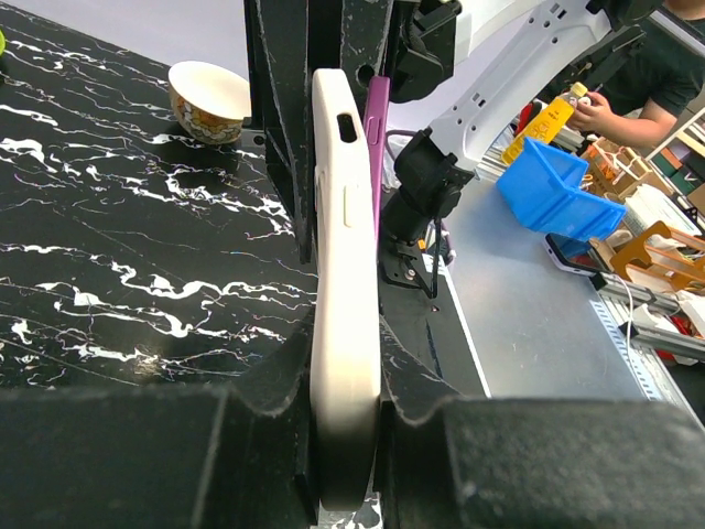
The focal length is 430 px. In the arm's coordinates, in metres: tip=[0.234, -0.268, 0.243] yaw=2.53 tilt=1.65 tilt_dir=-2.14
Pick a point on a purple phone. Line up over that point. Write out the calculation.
Purple phone: pixel (378, 96)
Spot straight below the gripper: (205, 510)
Error right in the picture ≈ -0.012 m (measured in the arm's xy plane; from this camera angle, the point appears right of the landing spot)
Error up in the picture ≈ 0.068 m
Picture right, in the arm's axes = (cos(yaw), sin(yaw)) = (cos(2.53), sin(2.53)) = (-0.819, 0.574)
Picture up, in the arm's axes = (-sin(yaw), cos(yaw)) = (-0.574, -0.819)
Move = error right × picture right + error up × picture up = -0.012 × (-0.819, 0.574) + 0.068 × (-0.574, -0.819) = (-0.029, -0.063) m
Target = tip + move = (0.234, -0.268) + (-0.029, -0.063) = (0.205, -0.331) m
Distance to move = √((-0.029)² + (-0.063)²) = 0.069 m
Lined up to begin with (within 0.02 m)? 0.069 ≥ 0.02, so no
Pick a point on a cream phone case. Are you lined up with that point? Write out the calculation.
Cream phone case: pixel (346, 369)
Spot straight below the gripper: (205, 510)
Error right in the picture ≈ -0.021 m (measured in the arm's xy plane; from this camera angle, the point appears right of the landing spot)
Error up in the picture ≈ -0.049 m (measured in the arm's xy plane; from this camera angle, the point appears above the landing spot)
Picture right, in the arm's axes = (cos(yaw), sin(yaw)) = (cos(2.53), sin(2.53)) = (-0.819, 0.574)
Picture up, in the arm's axes = (-sin(yaw), cos(yaw)) = (-0.574, -0.819)
Move = error right × picture right + error up × picture up = -0.021 × (-0.819, 0.574) + (-0.049) × (-0.574, -0.819) = (0.045, 0.028) m
Target = tip + move = (0.234, -0.268) + (0.045, 0.028) = (0.279, -0.240) m
Distance to move = √(0.045² + 0.028²) = 0.053 m
Lined up (within 0.02 m)? 0.053 ≥ 0.02, so no
